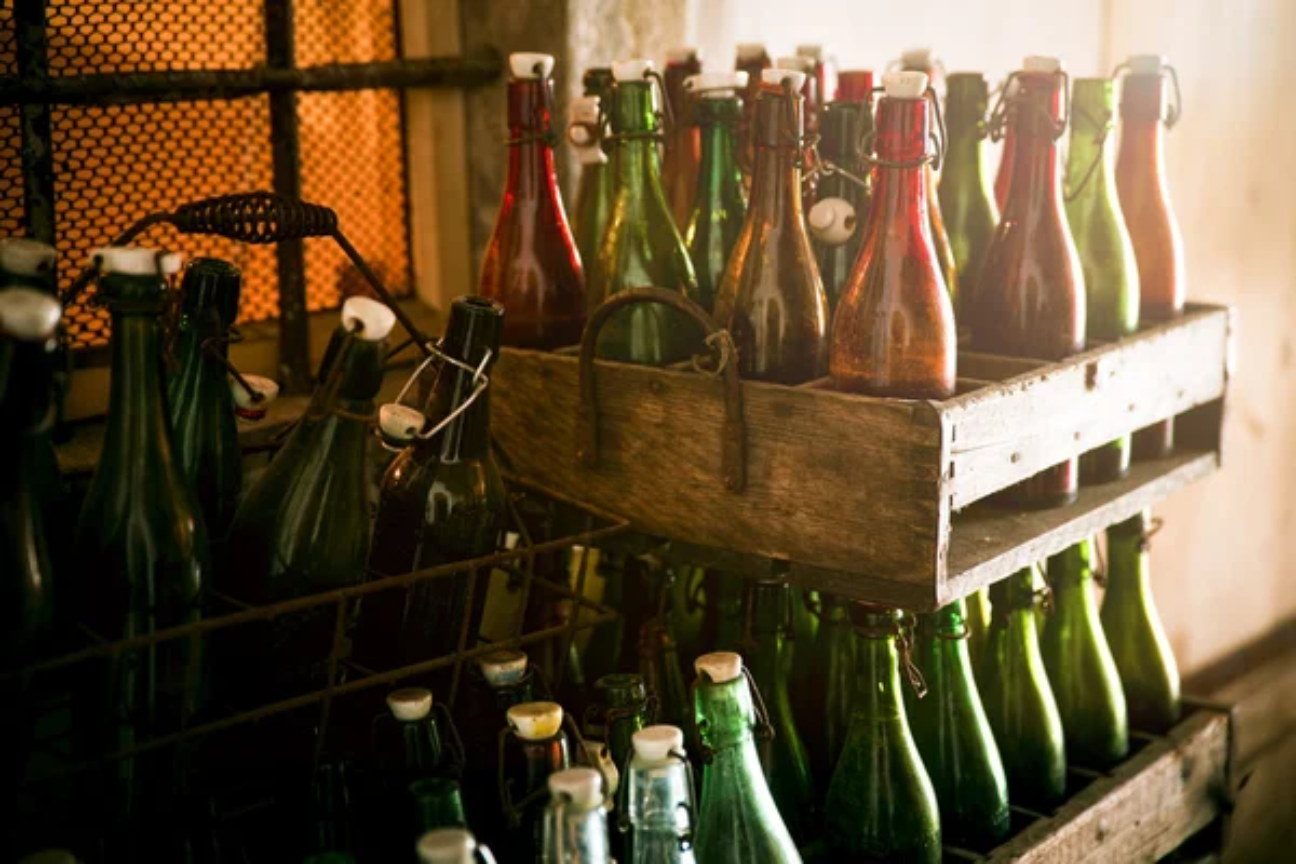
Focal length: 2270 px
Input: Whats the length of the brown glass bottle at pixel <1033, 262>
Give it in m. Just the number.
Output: 0.3
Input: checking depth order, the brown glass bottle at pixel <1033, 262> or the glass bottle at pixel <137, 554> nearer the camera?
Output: glass bottle
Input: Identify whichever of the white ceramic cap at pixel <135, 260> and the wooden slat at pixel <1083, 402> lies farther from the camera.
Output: wooden slat
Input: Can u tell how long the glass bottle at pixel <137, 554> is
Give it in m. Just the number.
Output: 0.3
